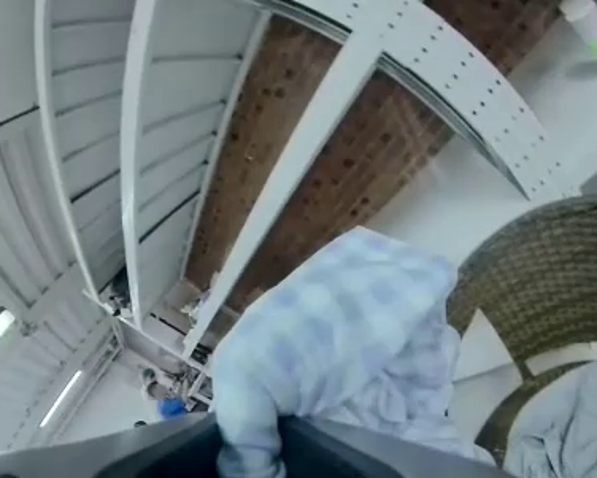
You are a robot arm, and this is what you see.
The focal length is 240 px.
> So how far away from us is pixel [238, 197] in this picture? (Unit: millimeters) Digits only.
1371
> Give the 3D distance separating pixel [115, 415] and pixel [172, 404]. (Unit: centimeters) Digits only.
303.2
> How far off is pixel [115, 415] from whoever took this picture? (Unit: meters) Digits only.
2.976
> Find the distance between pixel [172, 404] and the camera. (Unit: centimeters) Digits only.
199.1
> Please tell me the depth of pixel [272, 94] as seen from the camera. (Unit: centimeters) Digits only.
101.4
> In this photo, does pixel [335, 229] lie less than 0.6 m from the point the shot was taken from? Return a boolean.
False
